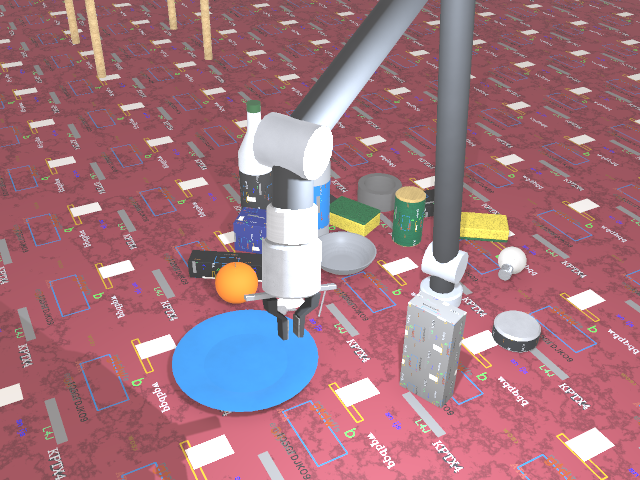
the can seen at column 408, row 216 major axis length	0.4 ft
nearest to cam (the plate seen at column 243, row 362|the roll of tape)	the plate
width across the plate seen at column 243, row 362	0.8 ft
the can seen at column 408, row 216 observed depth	5.0 ft
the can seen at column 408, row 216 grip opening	0.2 ft
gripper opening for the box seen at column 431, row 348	0.3 ft
